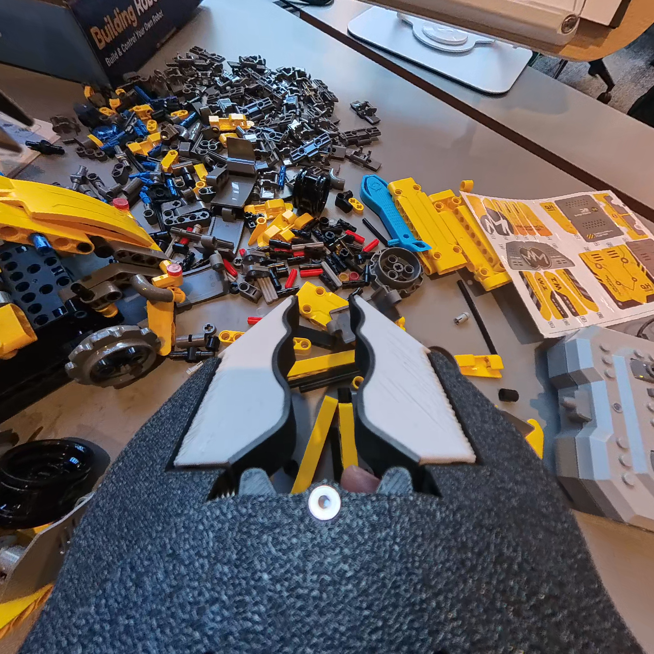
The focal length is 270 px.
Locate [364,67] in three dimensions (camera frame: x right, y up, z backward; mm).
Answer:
(44, 309, -327)

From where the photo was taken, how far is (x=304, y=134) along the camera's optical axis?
247 mm

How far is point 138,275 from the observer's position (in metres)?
0.148

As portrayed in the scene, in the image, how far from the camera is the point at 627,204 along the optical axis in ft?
0.883

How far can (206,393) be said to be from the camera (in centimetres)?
7.9

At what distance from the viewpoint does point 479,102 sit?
32.0 cm

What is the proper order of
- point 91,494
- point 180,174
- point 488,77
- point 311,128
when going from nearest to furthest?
point 91,494 → point 180,174 → point 311,128 → point 488,77

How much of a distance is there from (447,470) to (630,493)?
136mm

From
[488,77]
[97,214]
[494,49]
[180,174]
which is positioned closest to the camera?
[97,214]

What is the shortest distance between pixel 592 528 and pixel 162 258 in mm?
283

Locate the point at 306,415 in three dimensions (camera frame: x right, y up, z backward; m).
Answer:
(-0.012, -0.051, -0.159)

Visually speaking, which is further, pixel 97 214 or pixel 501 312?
pixel 501 312

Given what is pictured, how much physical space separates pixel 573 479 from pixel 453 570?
0.489ft

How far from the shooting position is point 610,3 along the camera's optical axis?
241mm

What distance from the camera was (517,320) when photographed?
0.199 metres

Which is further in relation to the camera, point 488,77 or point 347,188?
point 488,77

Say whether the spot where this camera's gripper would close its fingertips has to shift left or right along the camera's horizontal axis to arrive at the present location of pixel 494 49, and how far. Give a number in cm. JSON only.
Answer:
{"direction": "right", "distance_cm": 22.6}

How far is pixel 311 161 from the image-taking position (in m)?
0.242

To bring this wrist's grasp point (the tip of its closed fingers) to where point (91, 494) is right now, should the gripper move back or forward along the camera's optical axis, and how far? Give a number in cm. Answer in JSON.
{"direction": "back", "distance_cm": 3.9}

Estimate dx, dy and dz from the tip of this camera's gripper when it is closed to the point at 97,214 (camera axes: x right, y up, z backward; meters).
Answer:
(-0.113, 0.042, 0.017)

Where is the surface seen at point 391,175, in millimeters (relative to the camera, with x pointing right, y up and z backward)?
(59, 139, -252)

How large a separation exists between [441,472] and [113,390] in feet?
0.566

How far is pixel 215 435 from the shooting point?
0.223ft

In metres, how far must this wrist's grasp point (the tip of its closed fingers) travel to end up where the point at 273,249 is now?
0.075

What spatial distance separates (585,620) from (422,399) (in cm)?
4.5

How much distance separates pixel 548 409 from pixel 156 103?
40.4 cm

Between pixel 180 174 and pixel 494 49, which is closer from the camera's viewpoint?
pixel 180 174
